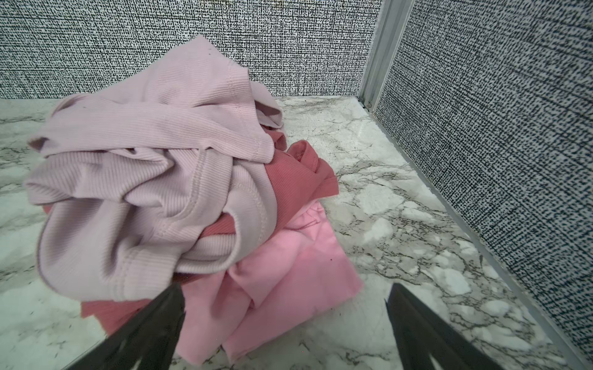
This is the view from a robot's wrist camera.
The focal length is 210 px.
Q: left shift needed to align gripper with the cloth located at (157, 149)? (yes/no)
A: yes
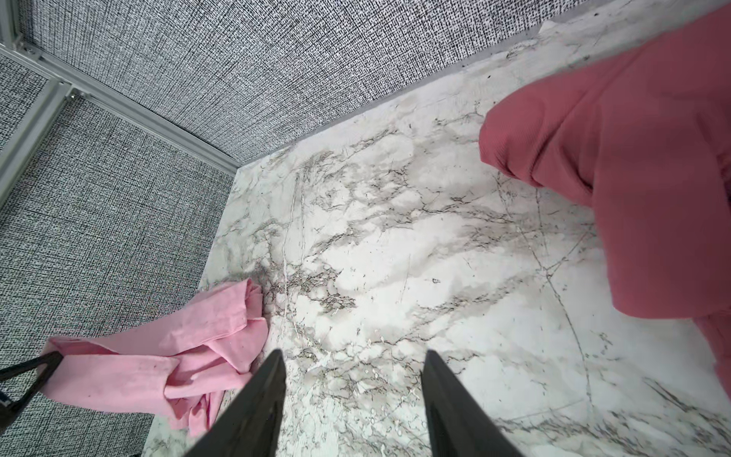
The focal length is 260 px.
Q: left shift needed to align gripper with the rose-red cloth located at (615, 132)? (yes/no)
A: no
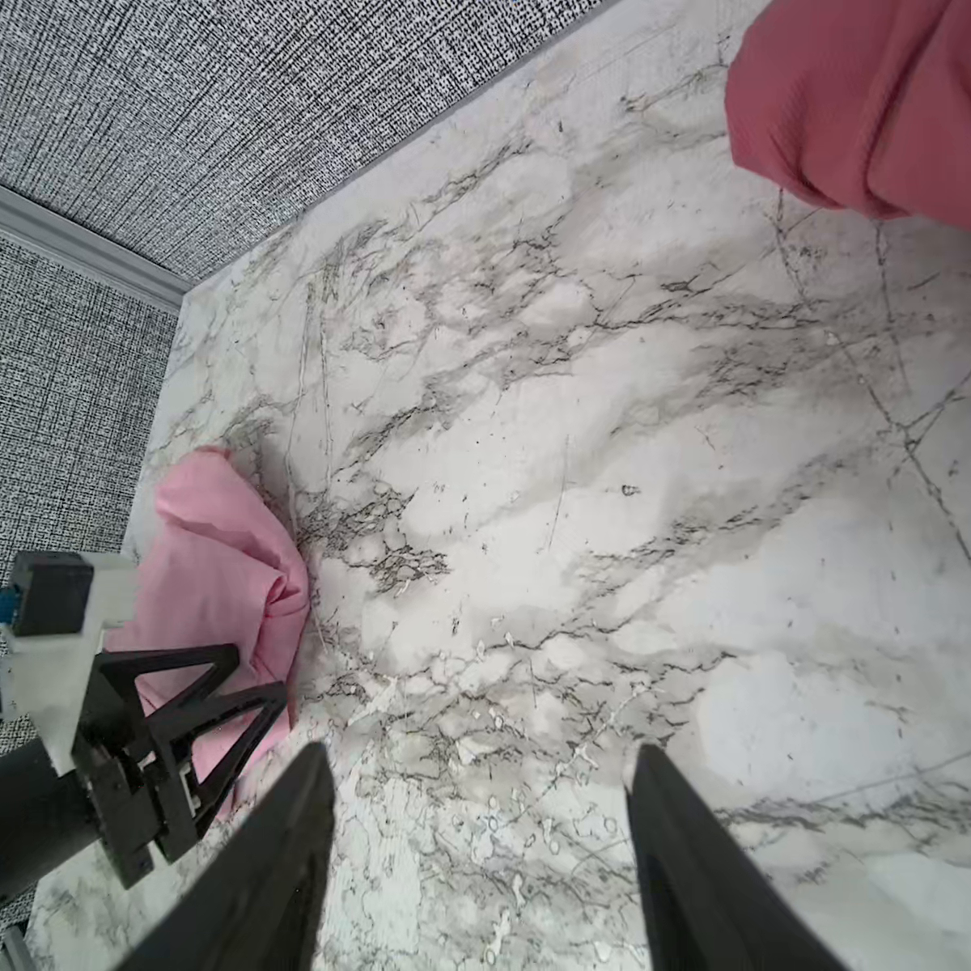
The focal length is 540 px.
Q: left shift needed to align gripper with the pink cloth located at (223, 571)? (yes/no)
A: yes
